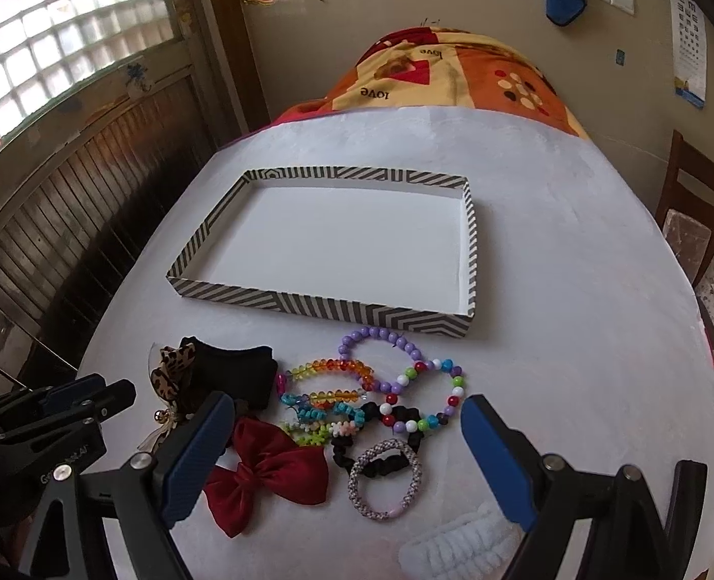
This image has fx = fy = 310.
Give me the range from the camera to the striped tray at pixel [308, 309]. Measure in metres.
It's about 0.29 metres away.

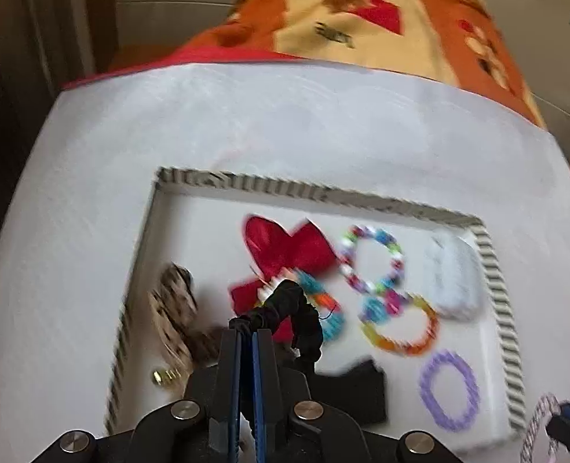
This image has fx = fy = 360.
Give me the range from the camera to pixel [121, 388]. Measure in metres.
It's about 0.20 metres away.

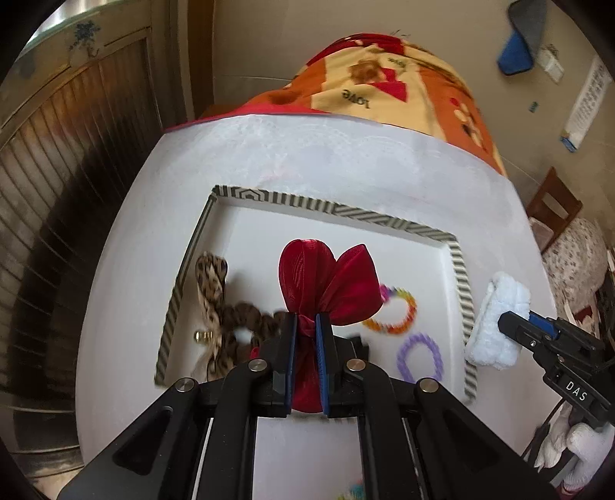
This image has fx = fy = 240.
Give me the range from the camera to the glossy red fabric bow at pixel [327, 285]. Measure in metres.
It's about 0.14 metres away.

